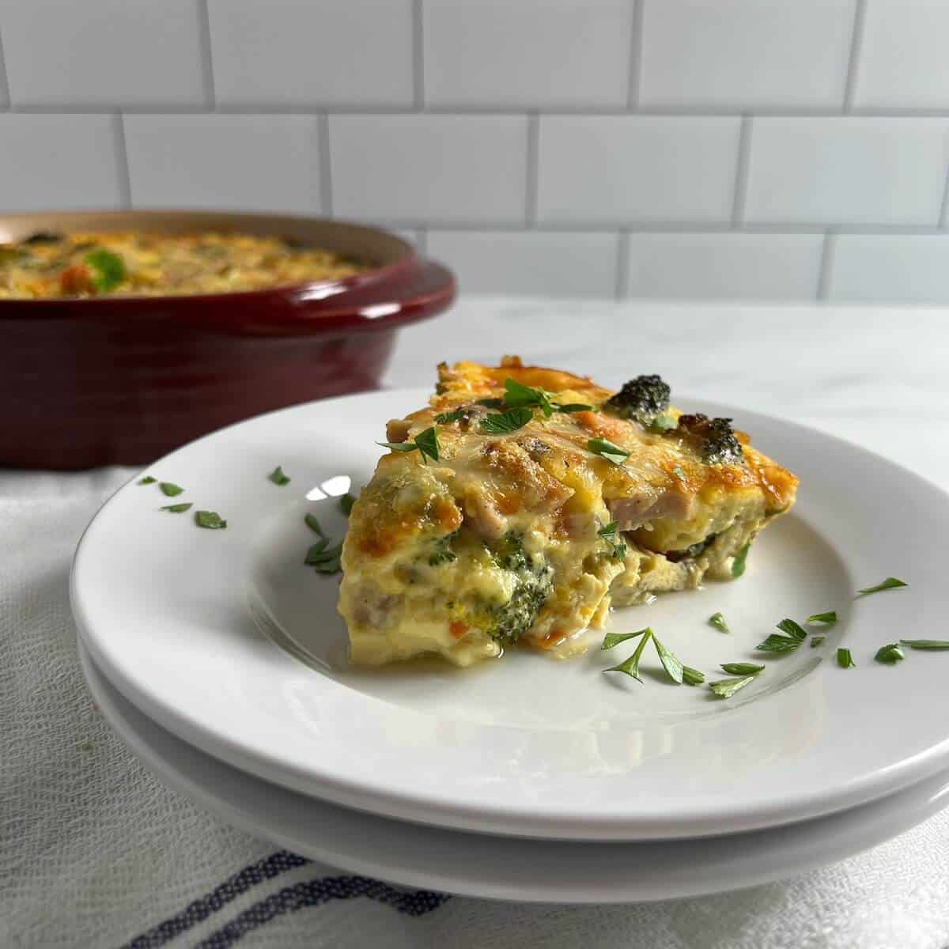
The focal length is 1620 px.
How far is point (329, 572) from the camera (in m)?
0.383
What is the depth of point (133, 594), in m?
0.338
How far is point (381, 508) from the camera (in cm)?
34.1
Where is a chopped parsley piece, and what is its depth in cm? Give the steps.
Position in the image: (418, 443)
Edge pixels: (376, 444), (437, 443)
Apparent size = sqrt((437 - 376)^2 + (444 - 443)^2) = 61 px
Real size: about 1.3 cm
Depth = focal length * real size / apparent size = 1620 * 1.3 / 61 = 34.5 cm
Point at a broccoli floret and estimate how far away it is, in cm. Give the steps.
Position in the image: (523, 592)
Edge pixels: (511, 644), (520, 535)
Apparent size = sqrt((520 - 511)^2 + (644 - 535)^2) = 109 px
Real size: about 2.4 cm
Depth = focal length * real size / apparent size = 1620 * 2.4 / 109 = 35.7 cm
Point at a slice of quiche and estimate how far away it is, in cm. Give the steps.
Position in the image: (544, 512)
Edge pixels: (342, 565), (764, 455)
Apparent size = sqrt((764 - 342)^2 + (565 - 455)^2) = 436 px
Real size: about 9.6 cm
Depth = focal length * real size / apparent size = 1620 * 9.6 / 436 = 35.7 cm
